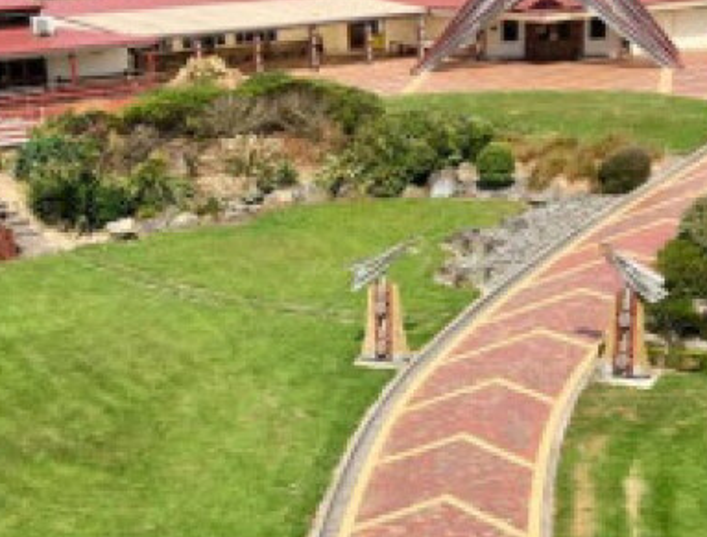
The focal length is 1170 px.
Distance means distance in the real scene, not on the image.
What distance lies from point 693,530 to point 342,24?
37.4 m

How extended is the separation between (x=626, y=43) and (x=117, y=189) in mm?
24935

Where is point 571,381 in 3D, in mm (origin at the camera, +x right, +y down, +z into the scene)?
(3473, 1789, 19102)

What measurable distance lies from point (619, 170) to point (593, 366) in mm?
11335

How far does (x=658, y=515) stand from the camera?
15.6 metres

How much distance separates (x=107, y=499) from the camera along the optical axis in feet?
54.6

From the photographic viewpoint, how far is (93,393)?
20213 mm

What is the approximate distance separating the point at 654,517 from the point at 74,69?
29934 millimetres

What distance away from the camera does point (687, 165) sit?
104 ft

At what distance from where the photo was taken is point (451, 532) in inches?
590

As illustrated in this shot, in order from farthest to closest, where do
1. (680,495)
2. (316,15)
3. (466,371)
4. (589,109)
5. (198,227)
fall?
(316,15) → (589,109) → (198,227) → (466,371) → (680,495)

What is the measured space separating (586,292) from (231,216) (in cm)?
1153

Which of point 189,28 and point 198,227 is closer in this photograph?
point 198,227

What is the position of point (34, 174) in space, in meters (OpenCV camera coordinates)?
(-8.66, -2.55, 31.21)

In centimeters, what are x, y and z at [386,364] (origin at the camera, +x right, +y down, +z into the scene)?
(57, 166, 2056)

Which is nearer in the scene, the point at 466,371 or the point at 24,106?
the point at 466,371

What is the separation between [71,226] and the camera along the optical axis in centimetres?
3065

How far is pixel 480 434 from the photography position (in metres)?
17.5

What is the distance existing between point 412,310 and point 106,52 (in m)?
23.5

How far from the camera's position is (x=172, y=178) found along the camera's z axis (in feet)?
107

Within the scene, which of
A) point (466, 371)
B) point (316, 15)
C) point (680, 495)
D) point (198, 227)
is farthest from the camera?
point (316, 15)

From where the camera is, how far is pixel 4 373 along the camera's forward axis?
2125 cm

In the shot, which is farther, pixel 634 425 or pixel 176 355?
pixel 176 355
